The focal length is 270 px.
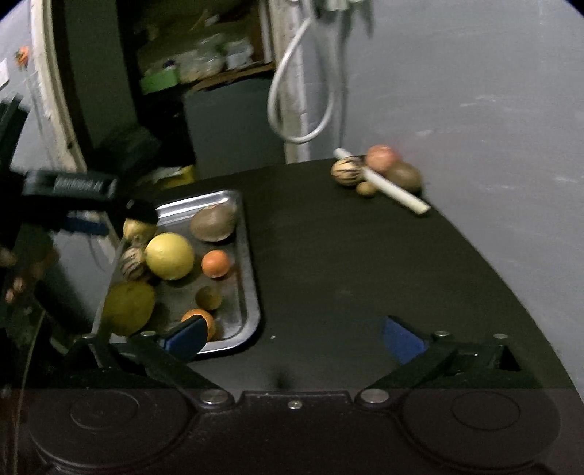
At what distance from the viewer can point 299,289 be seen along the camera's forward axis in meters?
0.30

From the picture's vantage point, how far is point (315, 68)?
63.2cm

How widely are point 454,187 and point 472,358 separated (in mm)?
354

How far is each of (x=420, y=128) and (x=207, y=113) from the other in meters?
0.88

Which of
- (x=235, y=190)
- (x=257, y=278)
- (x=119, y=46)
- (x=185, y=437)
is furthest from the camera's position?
(x=119, y=46)

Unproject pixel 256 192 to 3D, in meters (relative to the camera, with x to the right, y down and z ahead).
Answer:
(-0.068, -0.100, 0.470)

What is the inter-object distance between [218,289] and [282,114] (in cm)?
63.8

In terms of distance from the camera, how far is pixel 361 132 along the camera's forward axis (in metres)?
0.60

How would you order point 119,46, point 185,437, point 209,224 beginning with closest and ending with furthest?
point 185,437, point 209,224, point 119,46

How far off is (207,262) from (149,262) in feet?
0.24

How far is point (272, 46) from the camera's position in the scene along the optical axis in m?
1.41

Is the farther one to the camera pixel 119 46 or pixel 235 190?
pixel 119 46

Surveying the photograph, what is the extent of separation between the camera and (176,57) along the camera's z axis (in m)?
1.39

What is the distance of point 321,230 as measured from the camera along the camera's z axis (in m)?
0.38

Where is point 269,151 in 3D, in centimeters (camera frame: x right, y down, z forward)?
(-11.0, -43.3, 116.0)

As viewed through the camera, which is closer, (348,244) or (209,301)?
(209,301)

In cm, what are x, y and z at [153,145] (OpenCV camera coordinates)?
(-83.4, -61.5, 139.0)

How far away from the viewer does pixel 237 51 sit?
1.46 metres

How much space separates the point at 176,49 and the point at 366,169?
1756 millimetres

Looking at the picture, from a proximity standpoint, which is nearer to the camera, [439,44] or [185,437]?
[185,437]

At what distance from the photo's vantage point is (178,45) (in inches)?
52.67

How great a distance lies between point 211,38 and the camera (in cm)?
136.6

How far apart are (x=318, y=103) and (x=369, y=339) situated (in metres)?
0.68
